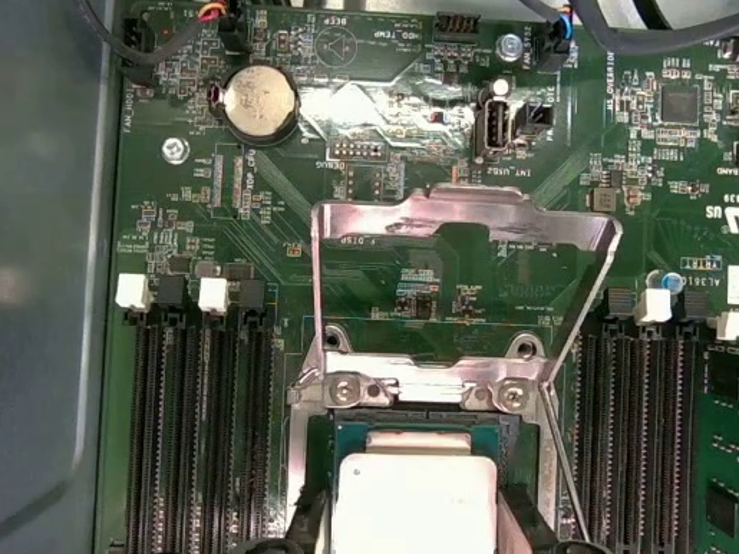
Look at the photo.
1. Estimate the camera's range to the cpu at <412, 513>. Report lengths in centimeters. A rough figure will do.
Close to 15 centimeters.
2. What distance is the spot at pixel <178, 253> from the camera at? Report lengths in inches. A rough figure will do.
6 inches.
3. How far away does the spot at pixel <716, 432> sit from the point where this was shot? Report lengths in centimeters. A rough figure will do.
Roughly 15 centimeters.
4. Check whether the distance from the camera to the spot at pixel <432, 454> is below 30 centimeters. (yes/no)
yes
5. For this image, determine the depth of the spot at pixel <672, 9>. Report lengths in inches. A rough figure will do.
Somewhere near 7 inches.
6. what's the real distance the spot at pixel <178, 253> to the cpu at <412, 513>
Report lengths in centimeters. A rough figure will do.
Approximately 9 centimeters.
